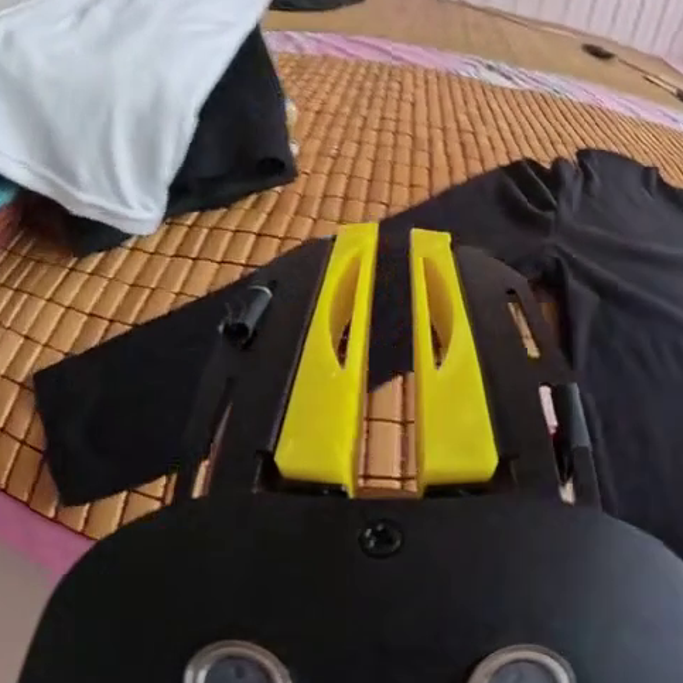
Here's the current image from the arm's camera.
What's the camera depth reading for the spot at (255, 222)? A rough figure will do.

42 cm

Along the viewing direction, how far away is the spot at (198, 101)? A rough figure will do.

28 cm

Would you say the spot at (392, 38) sits under 200 cm away from the camera? (yes/no)

Yes

how far away is the spot at (171, 304) from the camera in this shot
A rough figure will do.

36 cm

Which one is more distant from the lens: the spot at (112, 303) or the spot at (540, 17)?

The spot at (540, 17)

What's the distance to the spot at (376, 434) from the camera position? A rough figure will do.

31 cm

